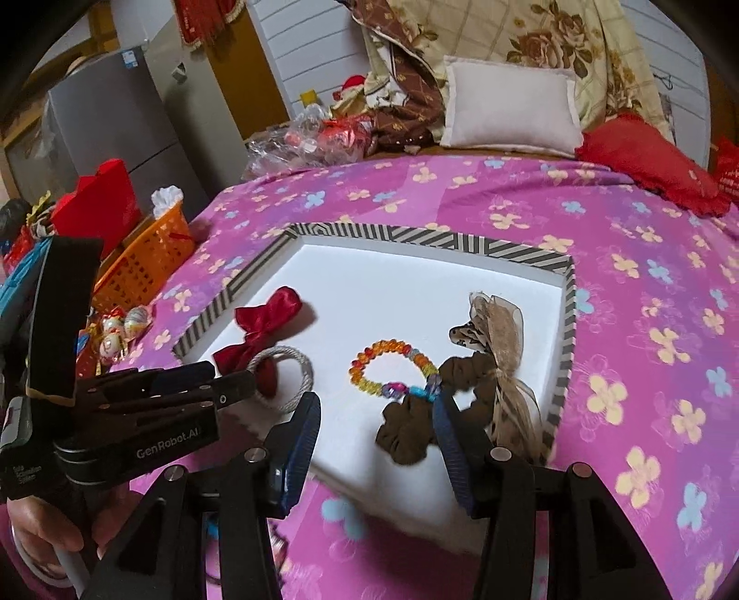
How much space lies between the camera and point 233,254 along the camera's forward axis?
446mm

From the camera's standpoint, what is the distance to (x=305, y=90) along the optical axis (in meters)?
0.85

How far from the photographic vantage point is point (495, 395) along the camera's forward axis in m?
0.15

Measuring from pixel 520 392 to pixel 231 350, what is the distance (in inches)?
9.04

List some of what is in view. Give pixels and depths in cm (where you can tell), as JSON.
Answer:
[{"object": "multicoloured bead bracelet", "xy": [388, 374]}, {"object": "white pillow", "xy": [508, 106], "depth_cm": 52.6}, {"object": "red cushion", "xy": [647, 162]}, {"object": "brown scrunchie", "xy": [416, 425], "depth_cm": 15.8}, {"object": "tan leopard-print bow", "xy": [499, 337], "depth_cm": 16.5}, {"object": "orange basket", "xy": [143, 259], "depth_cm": 42.2}]

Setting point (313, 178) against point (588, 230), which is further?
point (313, 178)

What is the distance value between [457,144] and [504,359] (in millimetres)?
724

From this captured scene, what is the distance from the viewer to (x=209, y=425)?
0.11 m

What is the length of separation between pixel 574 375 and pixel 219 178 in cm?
186.7

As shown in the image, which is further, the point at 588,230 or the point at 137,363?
the point at 137,363

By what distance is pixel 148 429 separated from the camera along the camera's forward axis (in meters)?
0.08

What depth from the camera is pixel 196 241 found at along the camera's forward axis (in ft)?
1.81

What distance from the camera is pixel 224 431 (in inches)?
8.39

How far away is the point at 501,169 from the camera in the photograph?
399 millimetres

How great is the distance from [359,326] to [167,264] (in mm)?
500

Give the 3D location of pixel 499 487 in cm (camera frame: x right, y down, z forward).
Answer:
(3.4, 4.3, 6.3)

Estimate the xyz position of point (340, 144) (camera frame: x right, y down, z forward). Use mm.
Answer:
(-93, -541, 709)

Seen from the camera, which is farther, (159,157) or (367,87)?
(159,157)
